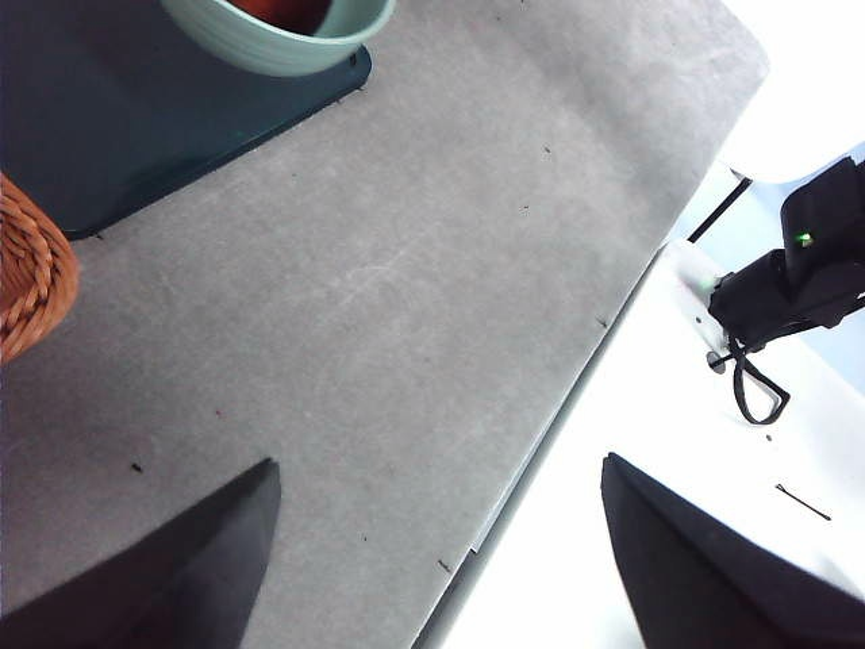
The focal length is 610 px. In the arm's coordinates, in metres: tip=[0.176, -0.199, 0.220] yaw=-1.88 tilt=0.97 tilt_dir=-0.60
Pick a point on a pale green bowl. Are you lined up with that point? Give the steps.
Pale green bowl: pixel (233, 34)
Spot straight below the gripper: (277, 607)
Offset right in the picture ~ -0.070 m
Offset up in the picture ~ 0.220 m
Picture right, in the arm's axes = (cos(yaw), sin(yaw)) = (cos(-1.88), sin(-1.88)) = (-0.304, -0.953)
Picture up, in the arm's axes = (-sin(yaw), cos(yaw)) = (0.953, -0.304)
Move = offset right * picture right + offset up * picture up = -0.070 * (-0.304, -0.953) + 0.220 * (0.953, -0.304) = (0.231, 0.000) m
Goal = tip + move = (0.176, -0.199) + (0.231, 0.000) = (0.407, -0.199) m
Length of the move = sqrt(0.231**2 + 0.000**2) = 0.231 m
Lined up (within 0.02 m)? 0.231 >= 0.02, so no
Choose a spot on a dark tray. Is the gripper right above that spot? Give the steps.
Dark tray: pixel (118, 111)
Spot straight below the gripper: (277, 607)
Offset right in the picture ~ -0.128 m
Offset up in the picture ~ 0.249 m
Picture right, in the arm's axes = (cos(yaw), sin(yaw)) = (cos(-1.88), sin(-1.88)) = (-0.304, -0.953)
Picture up, in the arm's axes = (-sin(yaw), cos(yaw)) = (0.953, -0.304)
Move = offset right * picture right + offset up * picture up = -0.128 * (-0.304, -0.953) + 0.249 * (0.953, -0.304) = (0.276, 0.046) m
Goal = tip + move = (0.176, -0.199) + (0.276, 0.046) = (0.452, -0.153) m
Length of the move = sqrt(0.276**2 + 0.046**2) = 0.280 m
Lined up (within 0.02 m)? 0.280 >= 0.02, so no
